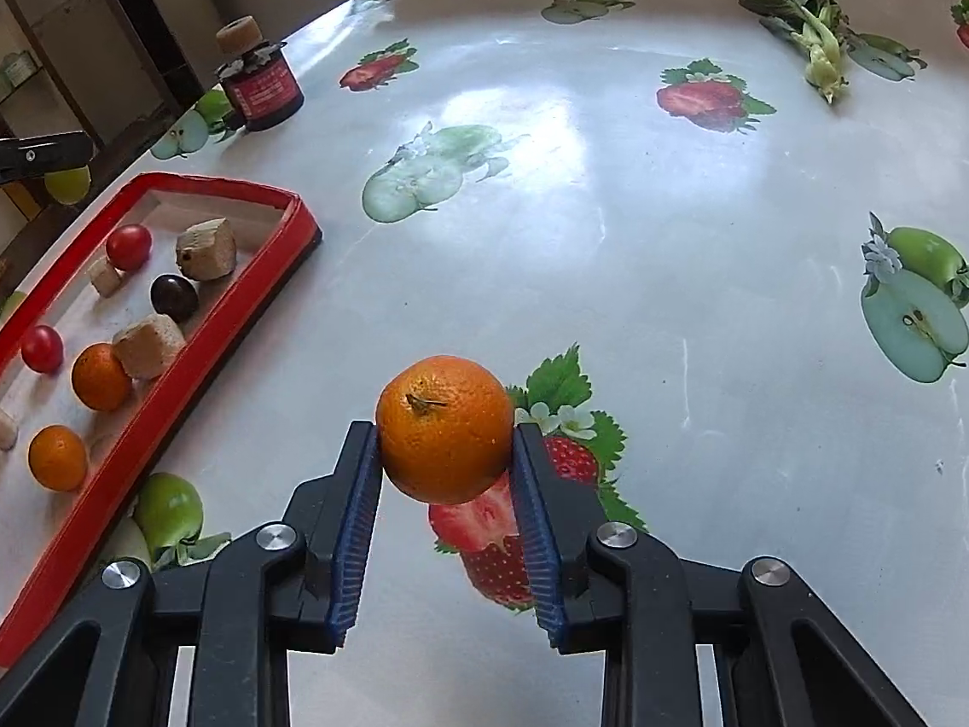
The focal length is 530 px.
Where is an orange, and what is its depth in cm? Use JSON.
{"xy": [443, 416], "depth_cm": 11.0}
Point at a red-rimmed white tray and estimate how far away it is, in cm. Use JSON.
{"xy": [26, 540], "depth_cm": 19.9}
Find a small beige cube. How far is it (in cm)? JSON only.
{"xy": [206, 251], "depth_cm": 25.7}
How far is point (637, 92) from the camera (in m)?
0.295
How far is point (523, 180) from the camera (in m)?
0.268
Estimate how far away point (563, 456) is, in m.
0.172
